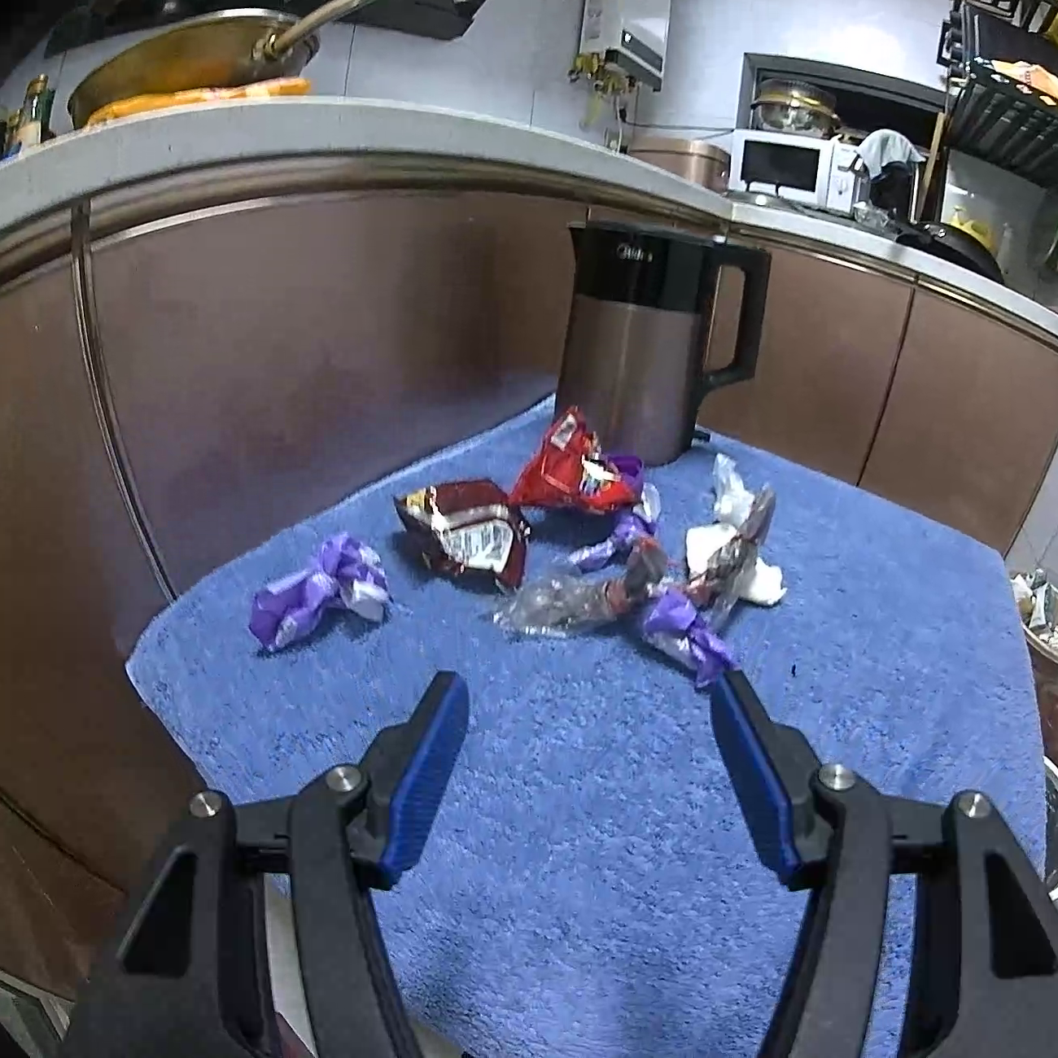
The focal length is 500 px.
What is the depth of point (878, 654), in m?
0.309
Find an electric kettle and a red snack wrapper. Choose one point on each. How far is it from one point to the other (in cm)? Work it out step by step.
Electric kettle: at (636, 373), depth ≈ 45.2 cm
Red snack wrapper: at (464, 526), depth ≈ 35.1 cm
Gap across the image ≈ 20.1 cm
Depth gap = 45.2 - 35.1 = 10.1 cm
Total distance = √(gap across the image² + depth gap²) = √(20.1² + 10.1²) = 22.5 cm
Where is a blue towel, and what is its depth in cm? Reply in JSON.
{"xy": [590, 902], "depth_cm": 17.6}
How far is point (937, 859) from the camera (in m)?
0.057
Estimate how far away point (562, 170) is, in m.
0.455
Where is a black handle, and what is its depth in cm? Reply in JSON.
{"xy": [753, 262], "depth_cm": 41.4}
